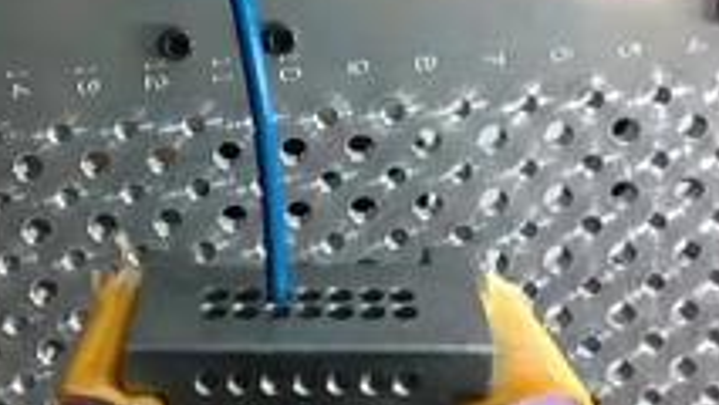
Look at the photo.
Prompt: Say the depth of the spot at pixel [403, 143].
Response: 30.7 cm

Prompt: Let me know the depth of the spot at pixel [632, 32].
Response: 30.4 cm

Prompt: Report the point-to-point distance between the spot at pixel [69, 62] and the spot at pixel [403, 143].
Response: 10.2 cm

Prompt: Quick one: depth of the spot at pixel [96, 48]?
Response: 29.0 cm

Prompt: Guess how far the spot at pixel [69, 62] is from the lens.
Response: 29.1 cm

